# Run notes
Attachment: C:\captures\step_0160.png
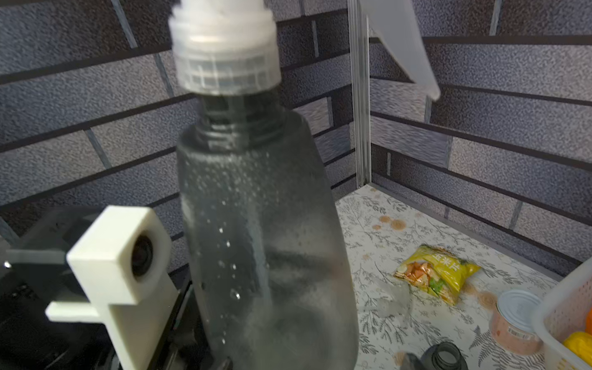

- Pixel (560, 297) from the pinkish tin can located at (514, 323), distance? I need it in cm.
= 7.0
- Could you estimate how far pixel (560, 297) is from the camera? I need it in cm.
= 36.7
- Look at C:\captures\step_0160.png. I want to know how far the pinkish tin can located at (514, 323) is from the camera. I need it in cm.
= 38.9
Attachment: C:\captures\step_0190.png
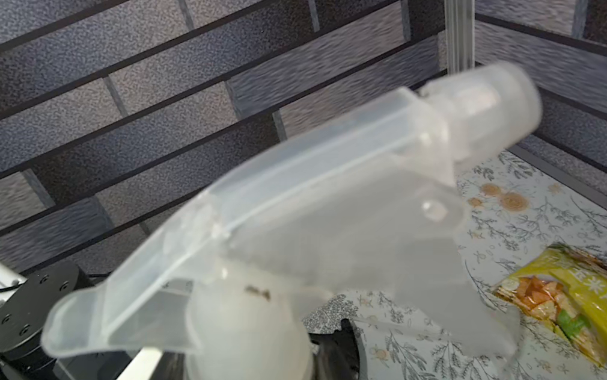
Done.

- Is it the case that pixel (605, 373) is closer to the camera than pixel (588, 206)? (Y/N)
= Y
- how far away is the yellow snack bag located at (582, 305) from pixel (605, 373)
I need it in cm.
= 6.6
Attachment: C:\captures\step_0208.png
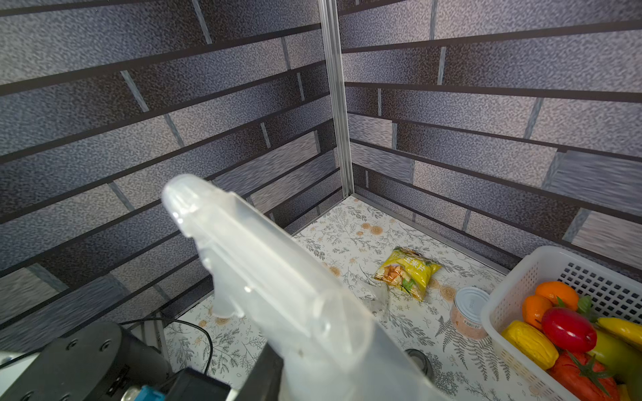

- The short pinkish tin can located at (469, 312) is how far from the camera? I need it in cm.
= 44.1
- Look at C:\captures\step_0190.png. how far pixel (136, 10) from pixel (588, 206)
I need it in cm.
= 73.2
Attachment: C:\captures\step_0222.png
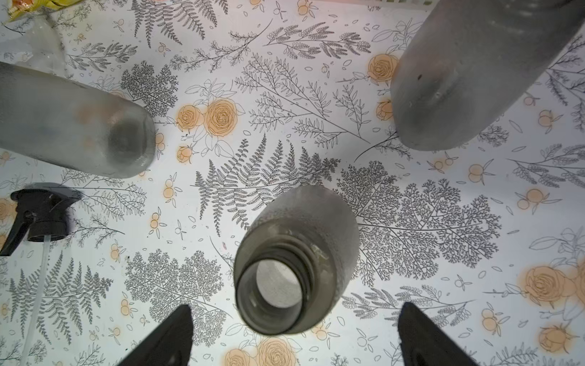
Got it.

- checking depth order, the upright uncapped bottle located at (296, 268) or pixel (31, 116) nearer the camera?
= upright uncapped bottle located at (296, 268)
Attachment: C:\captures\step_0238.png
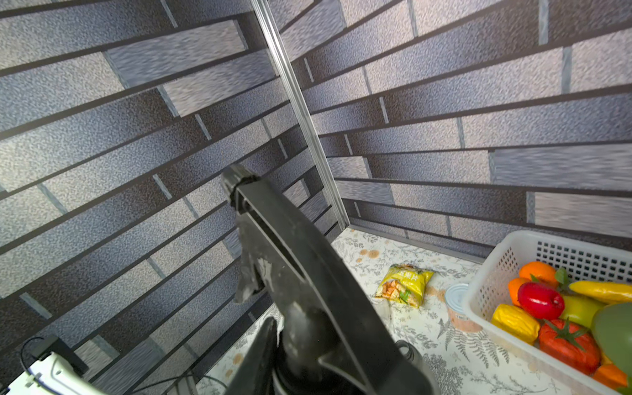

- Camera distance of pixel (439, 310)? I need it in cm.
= 59.7
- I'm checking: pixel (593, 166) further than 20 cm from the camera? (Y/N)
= Y
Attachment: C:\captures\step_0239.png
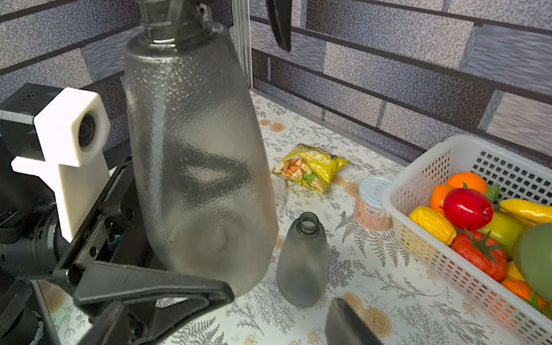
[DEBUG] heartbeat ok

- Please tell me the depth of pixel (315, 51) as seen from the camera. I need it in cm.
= 80.4
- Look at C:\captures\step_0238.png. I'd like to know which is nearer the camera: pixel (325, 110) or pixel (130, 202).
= pixel (130, 202)
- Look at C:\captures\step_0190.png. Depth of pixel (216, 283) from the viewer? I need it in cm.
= 7.4
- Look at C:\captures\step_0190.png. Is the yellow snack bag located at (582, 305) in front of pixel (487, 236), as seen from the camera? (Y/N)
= Y
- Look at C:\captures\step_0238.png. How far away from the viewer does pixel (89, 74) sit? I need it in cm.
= 52.5
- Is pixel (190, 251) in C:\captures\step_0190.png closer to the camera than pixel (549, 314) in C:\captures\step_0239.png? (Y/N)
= Y
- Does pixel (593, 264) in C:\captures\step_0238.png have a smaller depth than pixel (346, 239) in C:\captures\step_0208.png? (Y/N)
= Y
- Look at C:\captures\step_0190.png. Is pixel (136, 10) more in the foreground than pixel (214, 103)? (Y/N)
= Y
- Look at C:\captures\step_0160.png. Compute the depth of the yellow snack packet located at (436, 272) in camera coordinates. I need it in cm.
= 51.7
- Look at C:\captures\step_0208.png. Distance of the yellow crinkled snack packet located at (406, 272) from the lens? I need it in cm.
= 55.1
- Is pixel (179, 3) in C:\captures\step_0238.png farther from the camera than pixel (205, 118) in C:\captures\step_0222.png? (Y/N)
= Y
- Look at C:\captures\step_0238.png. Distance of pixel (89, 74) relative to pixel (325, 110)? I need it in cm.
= 61.7
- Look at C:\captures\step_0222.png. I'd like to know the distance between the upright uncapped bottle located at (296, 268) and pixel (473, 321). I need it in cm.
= 20.9
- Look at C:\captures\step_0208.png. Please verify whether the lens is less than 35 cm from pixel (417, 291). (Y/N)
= N
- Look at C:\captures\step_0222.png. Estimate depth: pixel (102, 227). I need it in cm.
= 28.8
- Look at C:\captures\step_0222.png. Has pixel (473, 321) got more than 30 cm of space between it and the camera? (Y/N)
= N
